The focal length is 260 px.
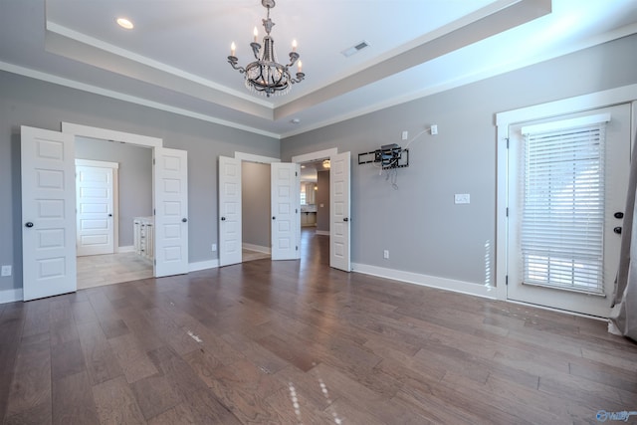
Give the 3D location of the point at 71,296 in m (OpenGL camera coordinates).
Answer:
(-3.20, -1.08, -3.35)

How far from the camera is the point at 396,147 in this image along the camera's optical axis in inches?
157

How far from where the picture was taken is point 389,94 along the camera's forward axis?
12.8ft

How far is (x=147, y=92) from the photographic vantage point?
3838 mm

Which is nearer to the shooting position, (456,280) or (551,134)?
(551,134)

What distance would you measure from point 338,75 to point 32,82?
13.1ft

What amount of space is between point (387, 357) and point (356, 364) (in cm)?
26

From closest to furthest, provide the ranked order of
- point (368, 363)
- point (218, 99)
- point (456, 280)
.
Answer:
1. point (368, 363)
2. point (456, 280)
3. point (218, 99)

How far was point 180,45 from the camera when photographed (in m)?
3.17

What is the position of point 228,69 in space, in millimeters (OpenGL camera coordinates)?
(-1294, 2058, -3725)

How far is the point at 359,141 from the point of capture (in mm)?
4621

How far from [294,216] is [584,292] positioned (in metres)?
4.57

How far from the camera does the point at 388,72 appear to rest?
3.34 m

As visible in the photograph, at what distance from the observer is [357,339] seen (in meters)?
2.25

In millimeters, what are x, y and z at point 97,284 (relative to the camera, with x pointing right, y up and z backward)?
(-3307, -1070, -3873)

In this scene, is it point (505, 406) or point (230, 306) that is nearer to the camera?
point (505, 406)

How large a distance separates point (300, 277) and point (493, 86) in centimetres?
376

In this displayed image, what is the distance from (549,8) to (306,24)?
222 centimetres

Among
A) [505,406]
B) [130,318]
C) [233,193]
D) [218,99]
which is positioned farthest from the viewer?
[233,193]

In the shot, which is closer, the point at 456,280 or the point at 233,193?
the point at 456,280

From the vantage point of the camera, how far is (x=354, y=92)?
3811 millimetres

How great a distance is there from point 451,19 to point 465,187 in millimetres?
1929

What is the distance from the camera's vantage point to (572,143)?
9.03 feet
